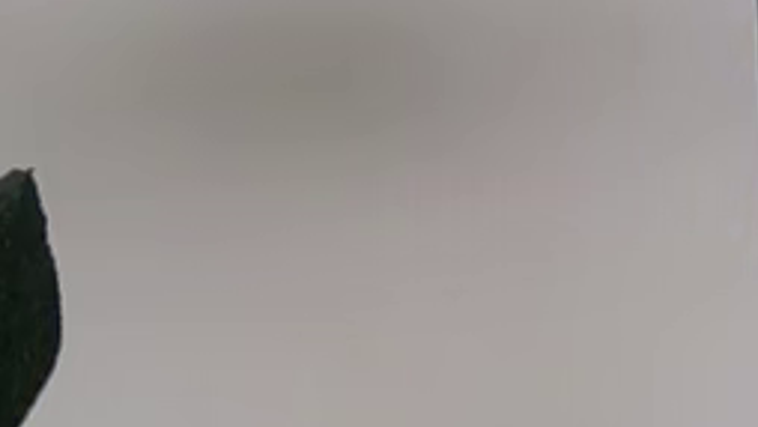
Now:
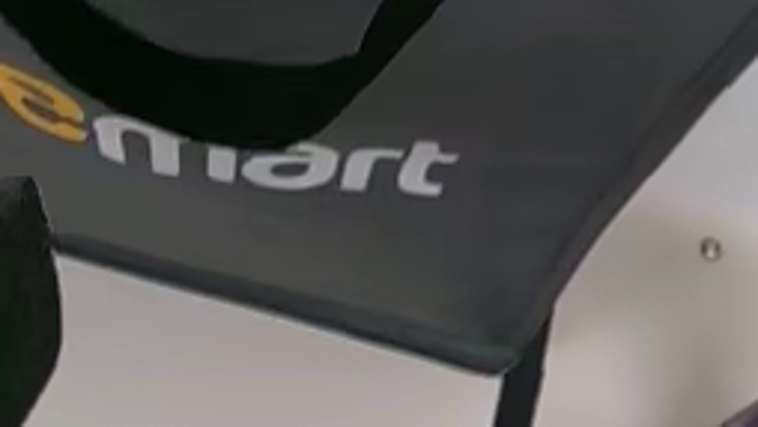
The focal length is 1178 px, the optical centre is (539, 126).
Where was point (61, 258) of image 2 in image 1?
out of view
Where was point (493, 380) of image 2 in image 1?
out of view
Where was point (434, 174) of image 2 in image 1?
out of view
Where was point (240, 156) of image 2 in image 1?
out of view
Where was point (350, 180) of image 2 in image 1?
out of view
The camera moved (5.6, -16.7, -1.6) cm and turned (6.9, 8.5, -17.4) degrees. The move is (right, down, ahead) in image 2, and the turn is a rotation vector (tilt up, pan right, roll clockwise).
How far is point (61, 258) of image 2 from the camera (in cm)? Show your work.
In image 1: out of view, so can't triangulate
Estimated depth ≈ 54.4 cm
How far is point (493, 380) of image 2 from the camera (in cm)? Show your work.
In image 1: out of view, so can't triangulate
Estimated depth ≈ 57.2 cm
